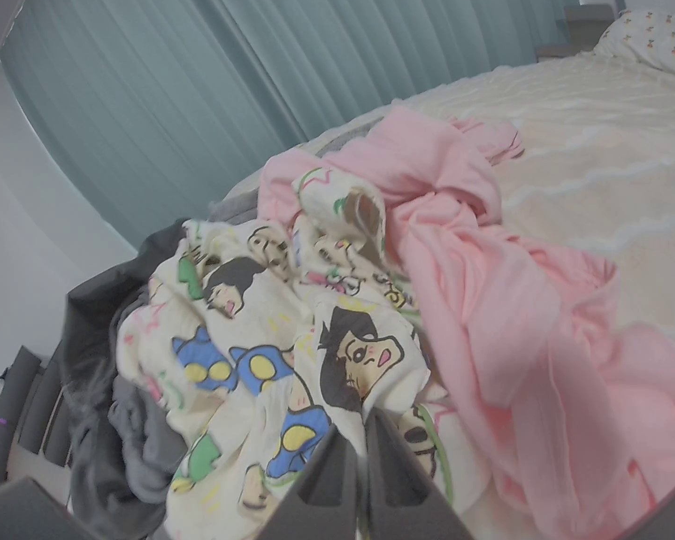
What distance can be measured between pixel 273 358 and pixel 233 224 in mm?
164

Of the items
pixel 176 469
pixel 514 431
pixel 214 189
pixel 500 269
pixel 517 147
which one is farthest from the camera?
pixel 214 189

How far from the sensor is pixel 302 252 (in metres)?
0.14

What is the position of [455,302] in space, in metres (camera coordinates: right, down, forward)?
(0.050, 0.013, 0.095)

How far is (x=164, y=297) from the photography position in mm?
136

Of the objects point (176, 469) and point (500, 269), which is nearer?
point (500, 269)

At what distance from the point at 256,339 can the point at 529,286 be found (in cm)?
13.1

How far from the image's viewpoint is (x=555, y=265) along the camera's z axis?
0.11 metres

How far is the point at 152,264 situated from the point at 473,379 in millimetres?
228

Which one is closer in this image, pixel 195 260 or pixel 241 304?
pixel 241 304

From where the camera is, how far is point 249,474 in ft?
0.33

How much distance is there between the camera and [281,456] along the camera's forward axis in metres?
0.09

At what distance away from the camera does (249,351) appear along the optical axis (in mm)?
119

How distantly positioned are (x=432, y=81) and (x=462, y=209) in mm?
1213

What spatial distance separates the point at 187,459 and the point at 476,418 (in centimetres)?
16.1

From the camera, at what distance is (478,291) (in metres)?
0.09

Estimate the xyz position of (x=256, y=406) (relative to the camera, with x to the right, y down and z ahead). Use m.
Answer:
(-0.044, 0.071, 0.114)

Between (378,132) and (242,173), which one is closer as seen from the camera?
(378,132)

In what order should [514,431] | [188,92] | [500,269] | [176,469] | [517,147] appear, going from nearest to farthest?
[514,431] < [500,269] < [176,469] < [517,147] < [188,92]

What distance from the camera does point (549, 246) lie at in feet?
0.41

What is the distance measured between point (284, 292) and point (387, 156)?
0.342 ft

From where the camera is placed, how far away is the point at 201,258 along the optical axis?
16.0 cm

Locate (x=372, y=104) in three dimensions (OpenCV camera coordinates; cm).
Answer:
(15.3, -78.3, 101.6)
